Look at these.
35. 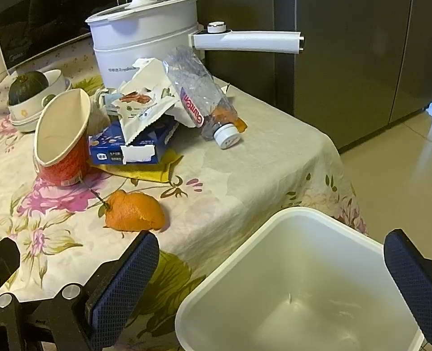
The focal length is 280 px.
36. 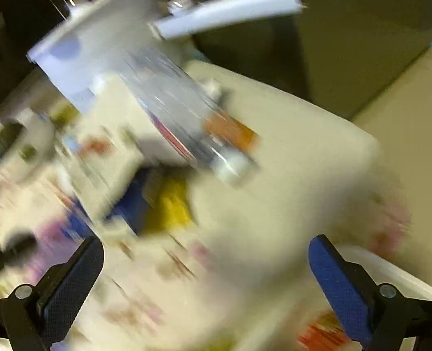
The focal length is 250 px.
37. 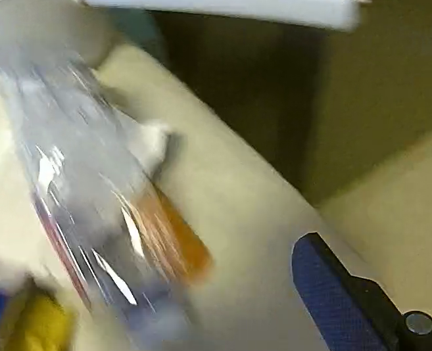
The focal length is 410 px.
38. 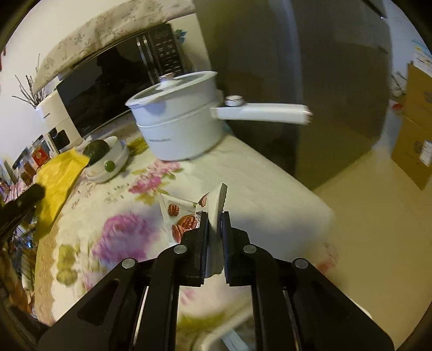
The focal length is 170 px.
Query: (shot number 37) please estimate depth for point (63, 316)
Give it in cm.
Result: 21.0 centimeters.
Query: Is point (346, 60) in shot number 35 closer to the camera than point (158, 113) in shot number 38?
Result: No.
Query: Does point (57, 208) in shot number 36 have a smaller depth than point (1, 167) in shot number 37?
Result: No.
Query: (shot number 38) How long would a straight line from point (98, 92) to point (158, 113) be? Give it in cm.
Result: 32.2 centimeters.
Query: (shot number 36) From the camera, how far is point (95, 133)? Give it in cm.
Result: 22.8 centimeters.
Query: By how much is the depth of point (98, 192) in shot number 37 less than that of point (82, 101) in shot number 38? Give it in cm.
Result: 16.7 centimeters.
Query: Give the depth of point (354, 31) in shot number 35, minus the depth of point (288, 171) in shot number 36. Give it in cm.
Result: 27.1 centimeters.
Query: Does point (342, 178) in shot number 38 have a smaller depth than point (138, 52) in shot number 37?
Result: No.
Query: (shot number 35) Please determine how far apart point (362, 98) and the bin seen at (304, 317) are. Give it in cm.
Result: 55.4 centimeters.
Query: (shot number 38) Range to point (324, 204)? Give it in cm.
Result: 23.3 centimeters.
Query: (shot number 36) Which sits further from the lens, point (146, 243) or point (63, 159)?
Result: Point (63, 159).
